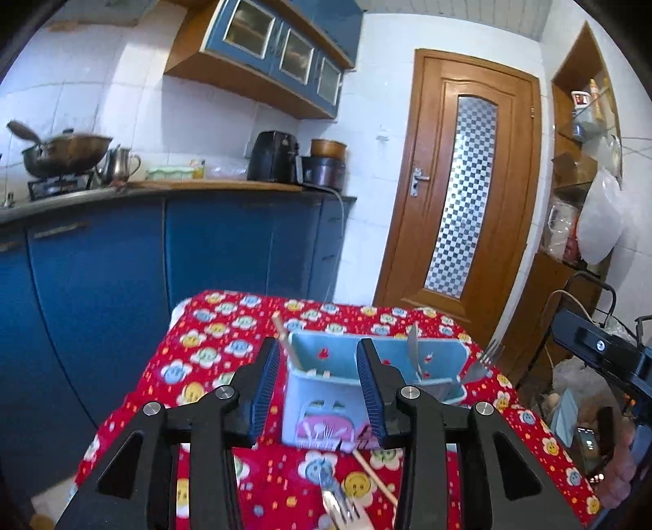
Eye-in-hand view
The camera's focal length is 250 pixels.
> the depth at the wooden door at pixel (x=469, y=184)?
121.7 centimetres
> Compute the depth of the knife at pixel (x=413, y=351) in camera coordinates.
23.2 centimetres
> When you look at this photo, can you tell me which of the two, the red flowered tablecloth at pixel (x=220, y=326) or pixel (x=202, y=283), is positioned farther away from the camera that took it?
pixel (x=202, y=283)
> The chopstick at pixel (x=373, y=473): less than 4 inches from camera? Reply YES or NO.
NO
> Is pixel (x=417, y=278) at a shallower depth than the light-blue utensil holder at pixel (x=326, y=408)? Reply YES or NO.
NO
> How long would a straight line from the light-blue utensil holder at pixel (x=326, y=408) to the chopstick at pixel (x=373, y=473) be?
9.3 centimetres
